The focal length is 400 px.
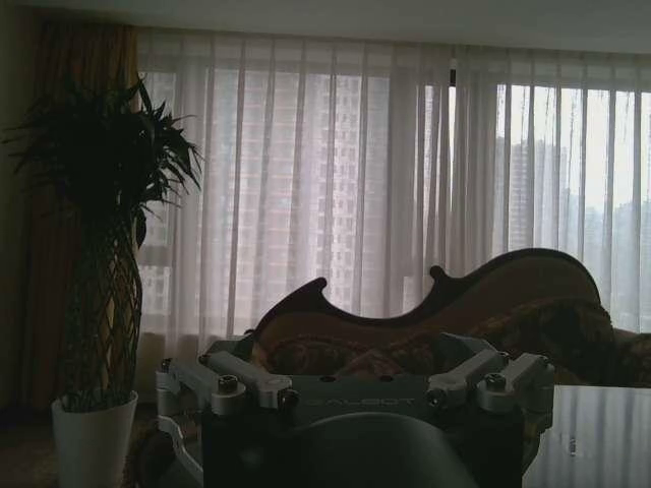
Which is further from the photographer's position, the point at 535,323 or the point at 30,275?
the point at 30,275

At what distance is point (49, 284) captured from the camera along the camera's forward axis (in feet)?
7.327

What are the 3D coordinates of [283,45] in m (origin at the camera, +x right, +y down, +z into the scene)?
(-0.261, -1.252, 2.450)

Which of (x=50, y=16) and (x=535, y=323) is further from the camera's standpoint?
(x=50, y=16)

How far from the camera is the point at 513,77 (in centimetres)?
252.5

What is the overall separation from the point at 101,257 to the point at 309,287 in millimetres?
903

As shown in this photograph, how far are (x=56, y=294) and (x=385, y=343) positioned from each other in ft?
6.084

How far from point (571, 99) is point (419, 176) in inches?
43.66

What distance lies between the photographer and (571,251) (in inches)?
97.91

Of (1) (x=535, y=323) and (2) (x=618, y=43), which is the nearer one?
(1) (x=535, y=323)

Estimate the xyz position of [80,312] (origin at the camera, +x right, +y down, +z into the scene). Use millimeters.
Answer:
(-1007, 264, 1637)

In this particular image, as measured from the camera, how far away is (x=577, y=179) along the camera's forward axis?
2.509 meters

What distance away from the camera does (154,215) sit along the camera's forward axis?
2.425 metres

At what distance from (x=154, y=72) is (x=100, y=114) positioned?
1.014m

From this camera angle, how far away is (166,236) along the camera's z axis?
2449 mm

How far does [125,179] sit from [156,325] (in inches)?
43.11

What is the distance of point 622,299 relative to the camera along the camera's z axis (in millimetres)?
2473

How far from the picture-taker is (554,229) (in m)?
2.507

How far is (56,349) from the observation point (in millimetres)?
2217

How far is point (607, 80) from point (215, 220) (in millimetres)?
2631

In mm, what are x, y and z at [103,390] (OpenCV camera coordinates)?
(-988, 632, 1765)
